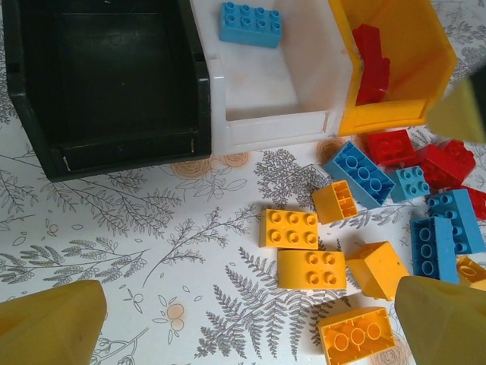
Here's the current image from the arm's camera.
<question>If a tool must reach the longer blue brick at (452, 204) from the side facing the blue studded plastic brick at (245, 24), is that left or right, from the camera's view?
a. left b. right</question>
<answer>a.</answer>
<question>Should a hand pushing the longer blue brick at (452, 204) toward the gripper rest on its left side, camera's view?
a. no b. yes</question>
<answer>a.</answer>
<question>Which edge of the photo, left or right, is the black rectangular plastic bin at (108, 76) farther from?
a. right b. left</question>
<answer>a.</answer>
